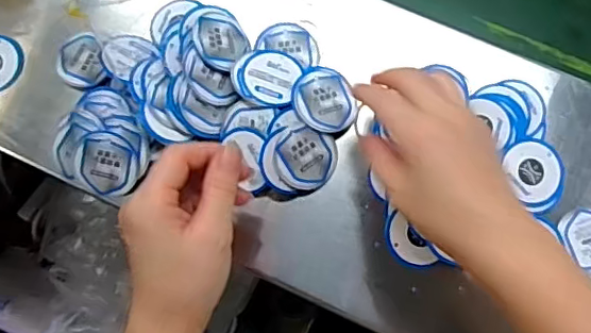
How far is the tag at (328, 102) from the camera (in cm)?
46.3
